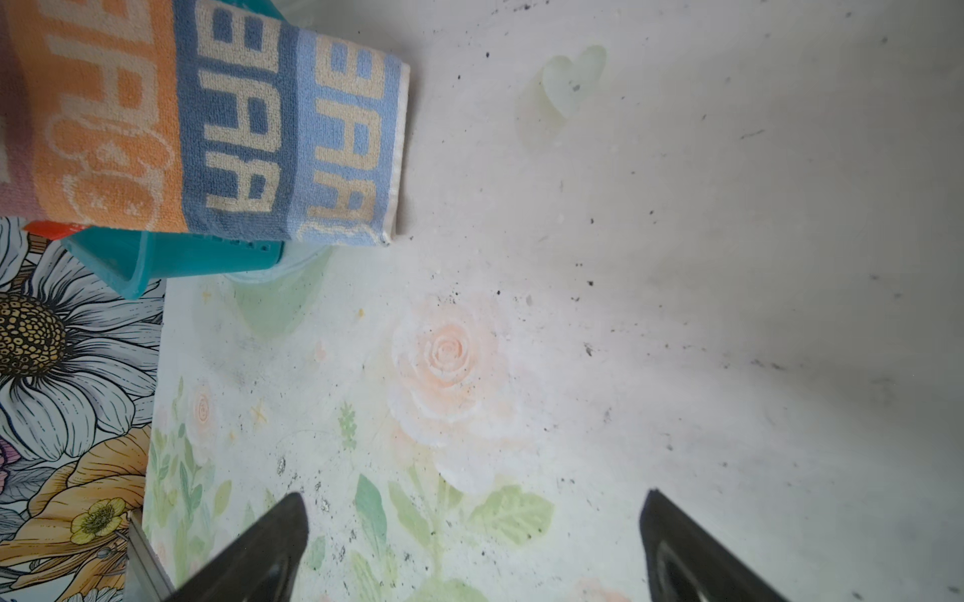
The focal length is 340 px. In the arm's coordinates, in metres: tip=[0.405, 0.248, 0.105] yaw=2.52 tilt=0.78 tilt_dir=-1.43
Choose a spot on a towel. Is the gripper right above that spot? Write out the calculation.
Towel: at (186, 116)
Where the gripper would land: (572, 436)
Error right in the image ≈ -0.184 m
Error up in the image ≈ 0.167 m
Image right, in the arm's axes = (cos(yaw), sin(yaw)) = (cos(2.52), sin(2.52)) = (-0.813, 0.582)
Image up, in the arm's axes = (-sin(yaw), cos(yaw)) = (-0.582, -0.813)
Move = error right × image right + error up × image up = -0.184 × (-0.813, 0.582) + 0.167 × (-0.582, -0.813) = (0.052, -0.243) m
New position = tip + move = (0.405, 0.248) + (0.052, -0.243) = (0.457, 0.005) m
Length of the move = √(0.052² + (-0.243)²) = 0.249 m
Lined up (within 0.02 m)? 0.249 ≥ 0.02, so no
